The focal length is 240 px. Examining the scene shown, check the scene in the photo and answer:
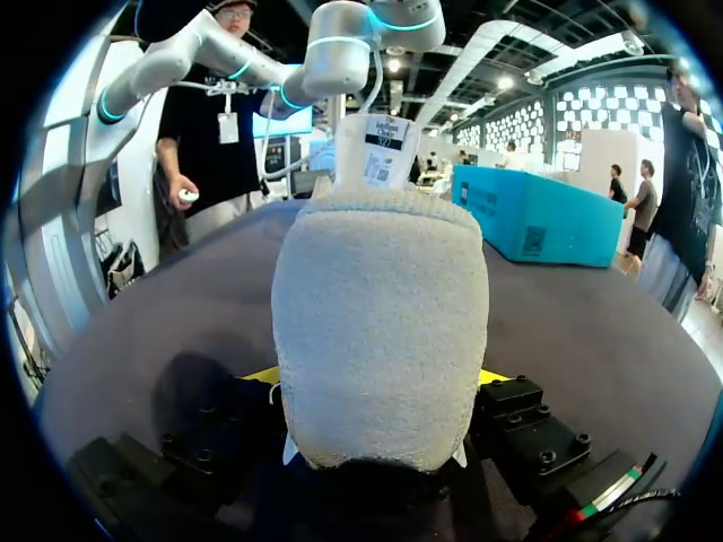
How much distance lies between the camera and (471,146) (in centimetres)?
616.1

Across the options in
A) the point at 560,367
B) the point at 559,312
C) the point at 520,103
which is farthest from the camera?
the point at 520,103

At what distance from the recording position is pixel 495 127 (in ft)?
19.55

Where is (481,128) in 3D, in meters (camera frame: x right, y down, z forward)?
(3.500, -5.017, 6.283)

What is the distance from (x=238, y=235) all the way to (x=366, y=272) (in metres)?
0.51

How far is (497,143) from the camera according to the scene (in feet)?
19.88

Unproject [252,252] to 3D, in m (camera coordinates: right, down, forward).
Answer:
(-0.209, -0.042, 0.358)

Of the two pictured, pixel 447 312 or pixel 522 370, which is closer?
pixel 447 312

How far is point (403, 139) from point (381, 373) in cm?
17.1

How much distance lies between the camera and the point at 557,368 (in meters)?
0.14

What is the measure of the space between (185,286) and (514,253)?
487mm

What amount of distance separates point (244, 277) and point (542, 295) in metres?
0.38

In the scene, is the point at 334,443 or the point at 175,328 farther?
the point at 175,328

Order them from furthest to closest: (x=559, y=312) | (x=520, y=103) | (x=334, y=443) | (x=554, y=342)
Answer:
(x=520, y=103)
(x=559, y=312)
(x=554, y=342)
(x=334, y=443)

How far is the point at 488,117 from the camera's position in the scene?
6.06 meters

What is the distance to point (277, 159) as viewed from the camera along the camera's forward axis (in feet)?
12.84

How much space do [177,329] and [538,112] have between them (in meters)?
8.21

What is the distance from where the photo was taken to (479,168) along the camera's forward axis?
42.2 cm

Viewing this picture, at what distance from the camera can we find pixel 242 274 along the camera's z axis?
0.28m

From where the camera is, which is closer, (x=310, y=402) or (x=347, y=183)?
(x=310, y=402)

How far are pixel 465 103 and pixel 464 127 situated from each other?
88.3 cm

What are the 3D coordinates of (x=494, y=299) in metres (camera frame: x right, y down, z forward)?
(0.128, 0.024, 0.238)

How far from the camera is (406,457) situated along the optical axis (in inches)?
1.87
